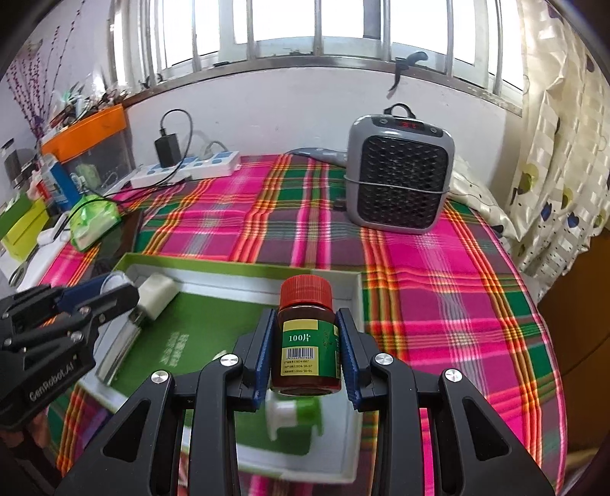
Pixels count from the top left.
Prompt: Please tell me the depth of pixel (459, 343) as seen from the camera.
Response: Close to 15.9cm.

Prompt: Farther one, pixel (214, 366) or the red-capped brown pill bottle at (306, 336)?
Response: The red-capped brown pill bottle at (306, 336) is farther.

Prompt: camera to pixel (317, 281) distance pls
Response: 11.5cm, roughly.

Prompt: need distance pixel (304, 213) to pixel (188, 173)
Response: Just about 26.9cm.

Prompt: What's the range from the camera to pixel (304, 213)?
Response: 29.0cm or so.

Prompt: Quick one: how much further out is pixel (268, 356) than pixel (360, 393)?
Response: Something like 2.1cm.

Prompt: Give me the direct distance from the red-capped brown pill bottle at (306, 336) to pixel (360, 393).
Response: approx 3.4cm

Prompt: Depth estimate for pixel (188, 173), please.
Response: It's about 39.6cm away.

